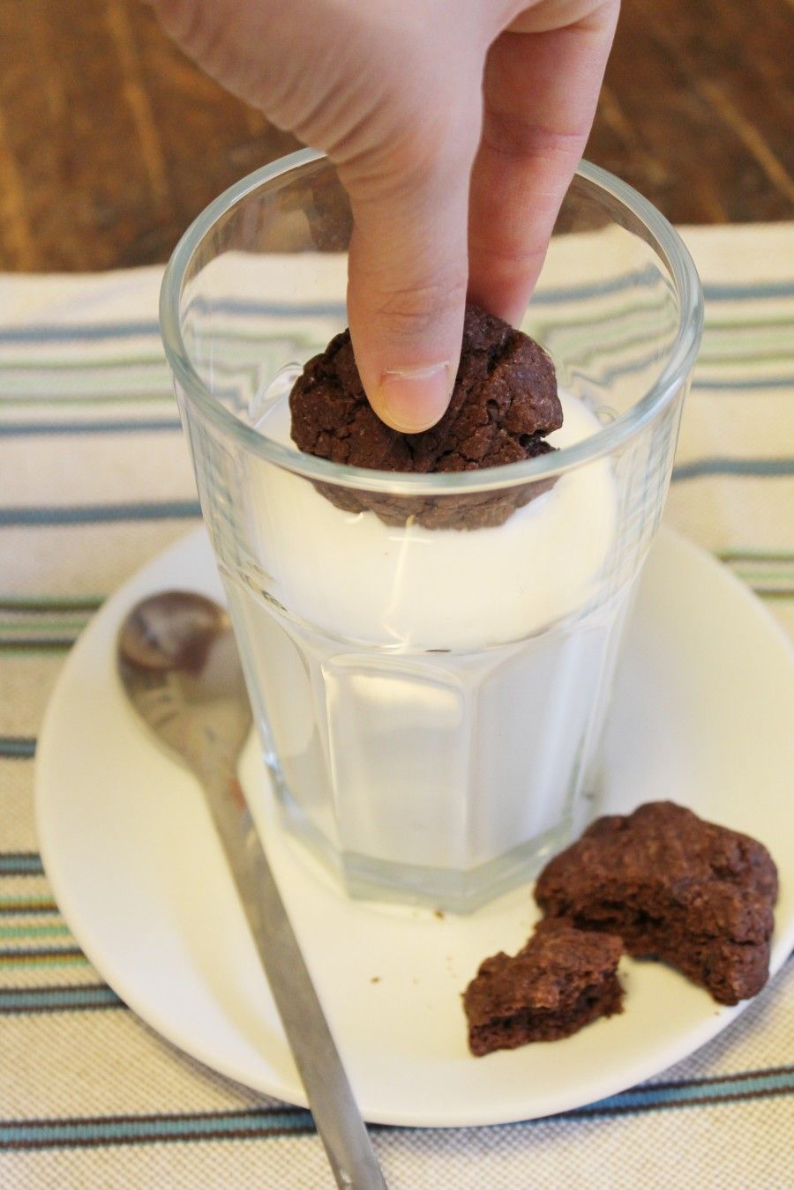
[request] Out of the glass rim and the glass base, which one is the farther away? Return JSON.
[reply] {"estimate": "glass base"}
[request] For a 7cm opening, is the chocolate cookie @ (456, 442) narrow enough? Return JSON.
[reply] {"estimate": true}
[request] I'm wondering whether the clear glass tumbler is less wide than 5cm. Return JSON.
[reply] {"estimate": false}
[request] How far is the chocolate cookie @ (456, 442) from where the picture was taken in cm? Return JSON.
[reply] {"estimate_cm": 31.6}
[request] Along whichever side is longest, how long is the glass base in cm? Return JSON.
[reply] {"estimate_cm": 5.6}
